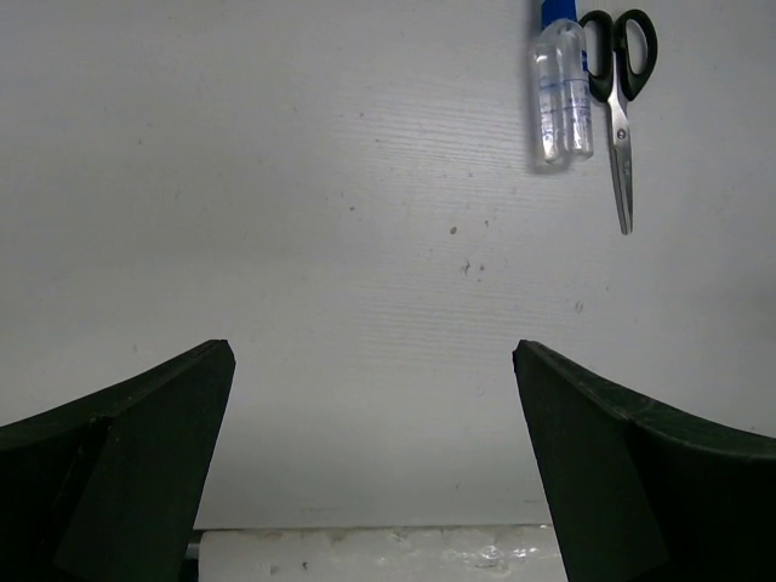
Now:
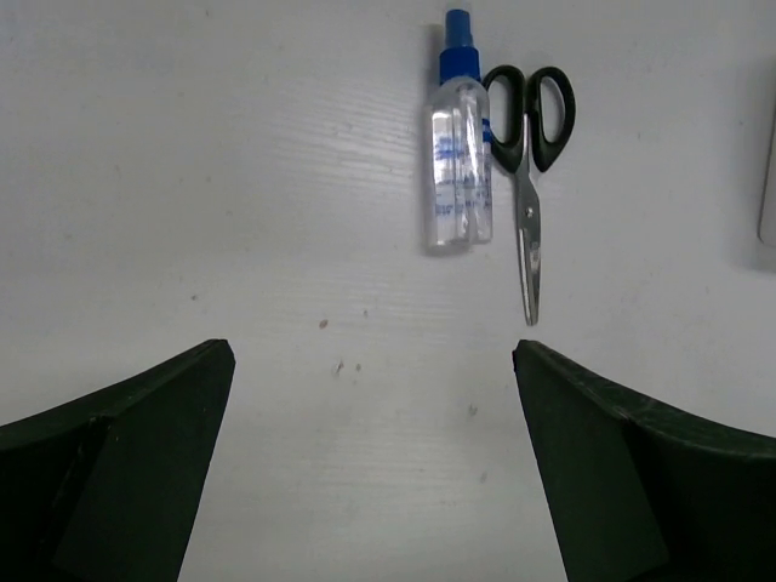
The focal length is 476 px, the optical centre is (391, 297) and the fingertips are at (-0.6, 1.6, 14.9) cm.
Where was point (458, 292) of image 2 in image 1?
[562, 204]
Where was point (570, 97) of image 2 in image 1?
[652, 36]
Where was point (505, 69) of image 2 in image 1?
[595, 15]
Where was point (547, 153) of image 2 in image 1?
[634, 84]
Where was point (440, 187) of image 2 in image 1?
[544, 116]
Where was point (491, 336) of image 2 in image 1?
[592, 242]
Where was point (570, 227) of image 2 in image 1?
[657, 147]
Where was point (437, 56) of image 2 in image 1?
[538, 7]
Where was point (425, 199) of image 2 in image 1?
[532, 126]
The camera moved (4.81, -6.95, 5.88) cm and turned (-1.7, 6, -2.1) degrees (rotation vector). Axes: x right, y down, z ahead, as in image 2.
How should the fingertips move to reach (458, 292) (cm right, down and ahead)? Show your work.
Same point in image 1: (562, 204)
Lens distortion: small
Corrected for the turn = (562, 204) rotated by (1.7, -6, 2.1) degrees = (512, 198)
Shift in y = 198 - 292 = -94 px
Pixels from centre = 198 - 297 = -99 px
Depth = (focal length * move down - pixels from centre * move ahead) / shift = (476 * (-6.95) - (-99) * 5.88) / (-94) = (-3308.2 - (-582.12)) / (-94) = -2726.08 / (-94) = 29.0 cm
Right of the camera = (x - centre x) * depth / focal length = (458 - 391) * 29.0 / 476 = 4.1 cm
Down from the camera = (y - centre y) * depth / focal length = (292 - 297) * 29.0 / 476 = -0.3 cm
From the fingertips = (right, down, depth) - fingertips = (4.1, -0.3, 29.0) - (-0.6, 1.6, 14.9) = (4.7, -1.9, 14.1) cm
Is that point where the fingertips would close? no
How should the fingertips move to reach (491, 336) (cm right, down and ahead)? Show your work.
Same point in image 1: (592, 242)
Lens distortion: small
Corrected for the turn = (592, 242) rotated by (1.7, -6, 2.1) degrees = (538, 236)
Shift in y = 236 - 336 = -100 px
Pixels from centre = 236 - 297 = -61 px
Depth = (focal length * move down - pixels from centre * move ahead) / shift = (476 * (-6.95) - (-61) * 5.88) / (-100) = (-3308.2 - (-358.68)) / (-100) = -2949.52 / (-100) = 29.5 cm
Right of the camera = (x - centre x) * depth / focal length = (491 - 391) * 29.5 / 476 = 6.2 cm
Down from the camera = (y - centre y) * depth / focal length = (336 - 297) * 29.5 / 476 = 2.4 cm
From the fingertips = (right, down, depth) - fingertips = (6.2, 2.4, 29.5) - (-0.6, 1.6, 14.9) = (6.8, 0.8, 14.6) cm
Is that point where the fingertips would close? no
